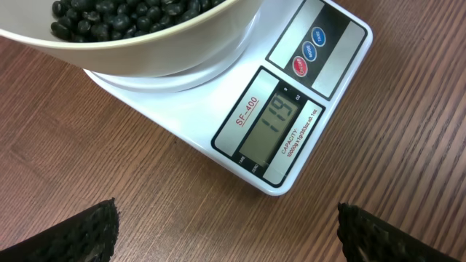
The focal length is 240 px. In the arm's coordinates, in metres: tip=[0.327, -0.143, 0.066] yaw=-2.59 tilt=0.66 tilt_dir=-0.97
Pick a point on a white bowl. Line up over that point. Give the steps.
White bowl: pixel (159, 54)
Spot straight below the gripper: (236, 200)
Gap right in the picture ≈ -0.029 m
Gap up in the picture ≈ 0.064 m
Picture right, in the arm's axes = (cos(yaw), sin(yaw)) = (cos(-2.59), sin(-2.59)) = (-0.852, -0.524)
Picture up, in the arm's axes = (-sin(yaw), cos(yaw)) = (0.524, -0.852)
Move = gap right · picture right + gap up · picture up = -0.029 · (-0.852, -0.524) + 0.064 · (0.524, -0.852) = (0.058, -0.039) m
Goal = tip + move = (0.327, -0.143) + (0.058, -0.039) = (0.385, -0.182) m
Distance to move = √(0.058² + (-0.039)²) = 0.070 m
Lined up already (within 0.02 m)? 0.070 ≥ 0.02, so no
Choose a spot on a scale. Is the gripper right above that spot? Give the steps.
Scale: pixel (246, 105)
Spot straight below the gripper: (236, 200)
Gap right in the picture ≈ 0.007 m
Gap up in the picture ≈ 0.065 m
Picture right, in the arm's axes = (cos(yaw), sin(yaw)) = (cos(-2.59), sin(-2.59)) = (-0.852, -0.524)
Picture up, in the arm's axes = (-sin(yaw), cos(yaw)) = (0.524, -0.852)
Move = gap right · picture right + gap up · picture up = 0.007 · (-0.852, -0.524) + 0.065 · (0.524, -0.852) = (0.028, -0.059) m
Goal = tip + move = (0.327, -0.143) + (0.028, -0.059) = (0.355, -0.202) m
Distance to move = √(0.028² + (-0.059)²) = 0.065 m
Lined up (within 0.02 m)? 0.065 ≥ 0.02, so no
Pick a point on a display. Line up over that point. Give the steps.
Display: pixel (275, 118)
Spot straight below the gripper: (236, 200)
Gap right in the picture ≈ 0.027 m
Gap up in the picture ≈ 0.056 m
Picture right, in the arm's axes = (cos(yaw), sin(yaw)) = (cos(-2.59), sin(-2.59)) = (-0.852, -0.524)
Picture up, in the arm's axes = (-sin(yaw), cos(yaw)) = (0.524, -0.852)
Move = gap right · picture right + gap up · picture up = 0.027 · (-0.852, -0.524) + 0.056 · (0.524, -0.852) = (0.006, -0.062) m
Goal = tip + move = (0.327, -0.143) + (0.006, -0.062) = (0.333, -0.205) m
Distance to move = √(0.006² + (-0.062)²) = 0.062 m
Lined up already (within 0.02 m)? 0.062 ≥ 0.02, so no
